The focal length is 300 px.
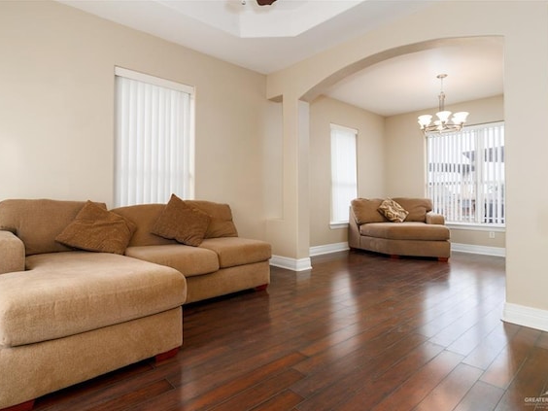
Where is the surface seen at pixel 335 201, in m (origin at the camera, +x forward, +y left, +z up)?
(6.02, -1.22, 0.08)

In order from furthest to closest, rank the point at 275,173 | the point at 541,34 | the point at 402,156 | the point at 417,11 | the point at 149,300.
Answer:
the point at 402,156 → the point at 275,173 → the point at 417,11 → the point at 541,34 → the point at 149,300

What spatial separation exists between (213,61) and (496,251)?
5.82 metres

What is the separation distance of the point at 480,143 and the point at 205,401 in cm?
663

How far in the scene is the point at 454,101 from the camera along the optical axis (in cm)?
606

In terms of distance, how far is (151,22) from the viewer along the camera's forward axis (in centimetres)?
327

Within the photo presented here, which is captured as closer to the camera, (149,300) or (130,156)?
(149,300)

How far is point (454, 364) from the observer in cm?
177

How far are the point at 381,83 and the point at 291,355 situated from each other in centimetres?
465

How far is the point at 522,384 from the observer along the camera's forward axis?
1583 mm

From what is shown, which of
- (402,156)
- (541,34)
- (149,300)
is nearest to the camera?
(149,300)

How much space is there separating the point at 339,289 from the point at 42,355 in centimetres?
266

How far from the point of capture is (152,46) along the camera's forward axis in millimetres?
3518

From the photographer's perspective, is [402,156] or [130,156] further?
[402,156]

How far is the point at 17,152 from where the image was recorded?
2.67m

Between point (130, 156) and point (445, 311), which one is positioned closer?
point (445, 311)

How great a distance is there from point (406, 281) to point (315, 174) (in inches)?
101

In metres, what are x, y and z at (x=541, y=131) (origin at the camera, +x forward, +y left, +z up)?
(2.34, -2.04, 0.56)

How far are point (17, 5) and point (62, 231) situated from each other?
208 centimetres

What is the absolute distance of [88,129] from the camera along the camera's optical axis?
3.06 metres

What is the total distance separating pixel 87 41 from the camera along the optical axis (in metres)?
3.05

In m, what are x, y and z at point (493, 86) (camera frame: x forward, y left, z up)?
(5.24, -3.75, 2.03)

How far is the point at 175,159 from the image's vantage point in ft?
12.4
